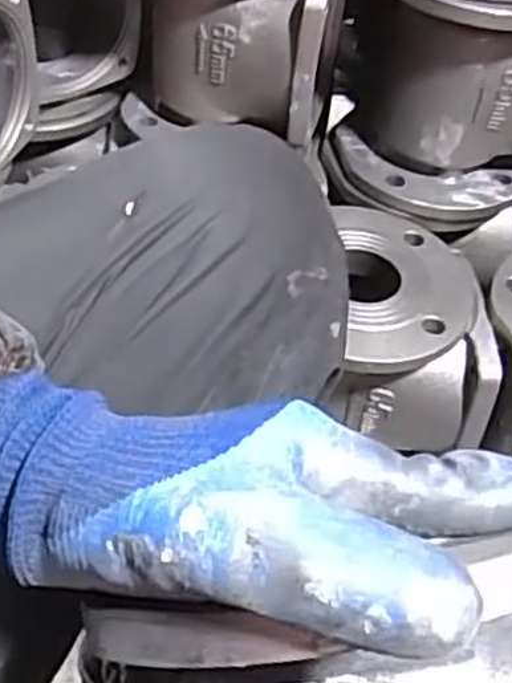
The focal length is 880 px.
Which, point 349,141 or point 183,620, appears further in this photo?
point 349,141

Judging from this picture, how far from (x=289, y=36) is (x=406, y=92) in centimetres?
11.5

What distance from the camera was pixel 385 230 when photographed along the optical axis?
747mm

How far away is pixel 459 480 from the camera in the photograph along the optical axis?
26.1 centimetres

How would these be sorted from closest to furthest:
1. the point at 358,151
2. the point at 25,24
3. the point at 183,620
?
the point at 183,620
the point at 25,24
the point at 358,151

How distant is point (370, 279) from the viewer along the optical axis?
0.738m

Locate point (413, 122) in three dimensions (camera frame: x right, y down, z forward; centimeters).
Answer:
(13.3, -18.6, 73.6)

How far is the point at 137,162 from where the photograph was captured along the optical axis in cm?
33.7

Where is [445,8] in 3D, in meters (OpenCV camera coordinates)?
(0.137, -0.241, 0.619)

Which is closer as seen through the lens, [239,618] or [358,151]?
[239,618]

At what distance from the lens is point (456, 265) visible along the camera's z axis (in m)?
0.741

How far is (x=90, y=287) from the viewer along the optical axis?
31.7 cm

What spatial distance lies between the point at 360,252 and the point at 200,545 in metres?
0.538

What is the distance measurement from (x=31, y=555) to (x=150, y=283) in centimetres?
10.4

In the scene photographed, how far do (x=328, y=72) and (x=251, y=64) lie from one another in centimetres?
9.6

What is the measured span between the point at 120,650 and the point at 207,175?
0.546 feet

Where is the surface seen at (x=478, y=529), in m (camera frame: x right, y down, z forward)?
(0.063, 0.053, 0.261)

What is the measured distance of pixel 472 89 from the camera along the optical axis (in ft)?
2.273

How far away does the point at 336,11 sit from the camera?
734mm

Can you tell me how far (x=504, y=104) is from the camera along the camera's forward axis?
70.5cm

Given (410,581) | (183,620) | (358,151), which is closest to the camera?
(410,581)

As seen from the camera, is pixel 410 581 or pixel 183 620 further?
pixel 183 620

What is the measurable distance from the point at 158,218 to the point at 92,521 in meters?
0.123
